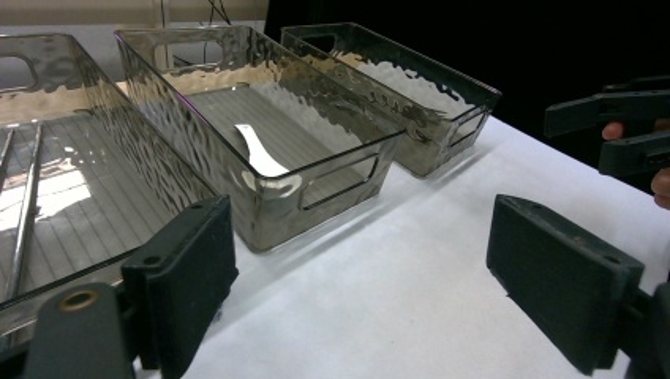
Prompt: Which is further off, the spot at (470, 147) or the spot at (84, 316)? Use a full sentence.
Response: Between the spot at (470, 147) and the spot at (84, 316), the greater distance from the camera belongs to the spot at (470, 147).

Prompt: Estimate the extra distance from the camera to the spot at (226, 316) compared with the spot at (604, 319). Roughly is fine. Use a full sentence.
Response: The distance from the camera to the spot at (226, 316) exceeds that to the spot at (604, 319) by 16 centimetres.

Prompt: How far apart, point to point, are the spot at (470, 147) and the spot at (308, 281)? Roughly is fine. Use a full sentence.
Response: The distance separating the spot at (470, 147) and the spot at (308, 281) is roughly 32 centimetres.

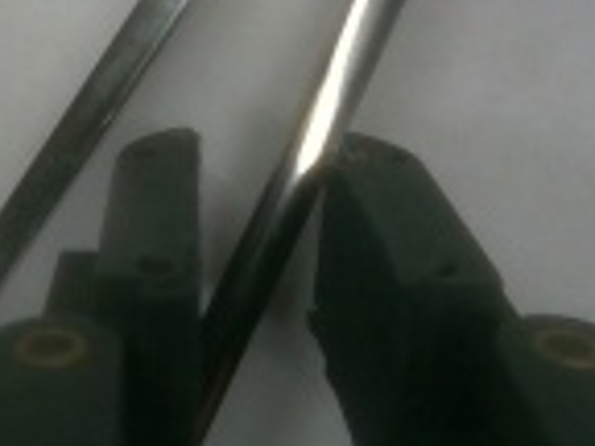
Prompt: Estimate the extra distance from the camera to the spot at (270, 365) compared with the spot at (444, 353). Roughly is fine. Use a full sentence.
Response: The distance from the camera to the spot at (270, 365) exceeds that to the spot at (444, 353) by 5 centimetres.

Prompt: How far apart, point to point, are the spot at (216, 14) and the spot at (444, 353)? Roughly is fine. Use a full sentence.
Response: The distance separating the spot at (216, 14) and the spot at (444, 353) is roughly 6 centimetres.

